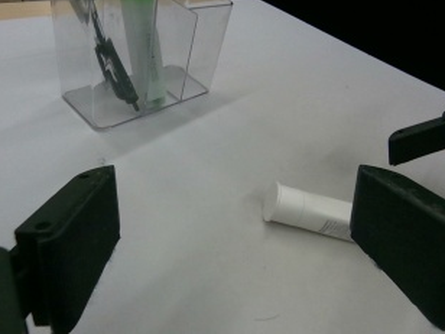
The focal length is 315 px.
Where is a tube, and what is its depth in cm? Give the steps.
Position in the image: (308, 208)
Endpoints: (305, 228), (314, 194)
Span in pixels = √((314 - 305)² + (228 - 194)²) = 35 px
Real span ≈ 2.3 cm
Depth = focal length · real span / span in pixels = 315 · 2.3 / 35 = 20.7 cm
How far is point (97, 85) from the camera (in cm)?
21.2
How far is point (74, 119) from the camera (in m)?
0.241
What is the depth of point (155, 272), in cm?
16.7
